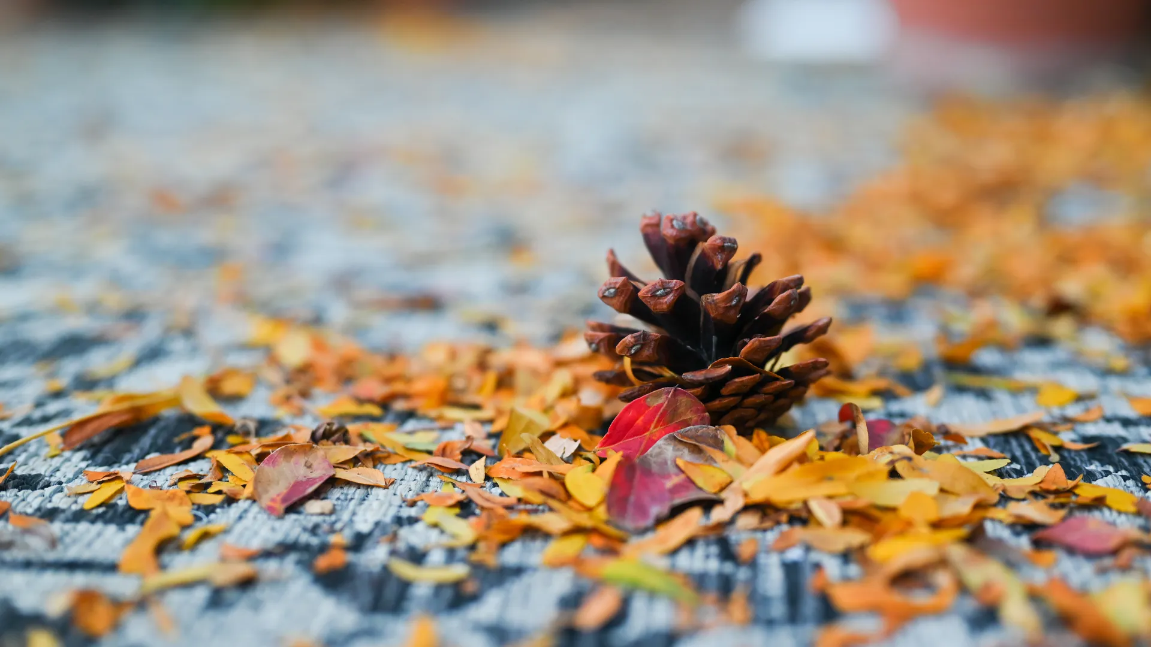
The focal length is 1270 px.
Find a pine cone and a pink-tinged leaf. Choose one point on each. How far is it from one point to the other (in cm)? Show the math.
Pine cone: at (705, 327), depth ≈ 28.5 cm
Pink-tinged leaf: at (661, 478), depth ≈ 26.0 cm
Difference across the image ≈ 3.3 cm
Depth difference = 28.5 − 26.0 = 2.5 cm
Distance = √(difference across the image² + depth difference²) = √(3.3² + 2.5²) = 4.1 cm
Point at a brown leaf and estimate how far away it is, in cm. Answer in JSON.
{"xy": [290, 475], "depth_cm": 27.1}
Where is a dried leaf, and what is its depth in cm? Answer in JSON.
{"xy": [201, 574], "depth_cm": 23.9}
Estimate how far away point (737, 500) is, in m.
0.255
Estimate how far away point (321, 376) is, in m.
0.336
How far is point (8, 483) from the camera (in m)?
0.274
